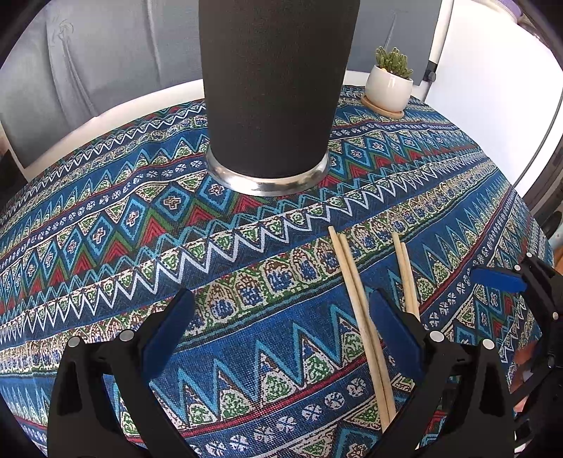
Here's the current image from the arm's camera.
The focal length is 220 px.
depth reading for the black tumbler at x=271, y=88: 10.4 centimeters.
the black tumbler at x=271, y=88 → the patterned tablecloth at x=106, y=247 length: 16.1 centimeters.
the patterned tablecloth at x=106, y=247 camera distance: 12.7 centimeters.
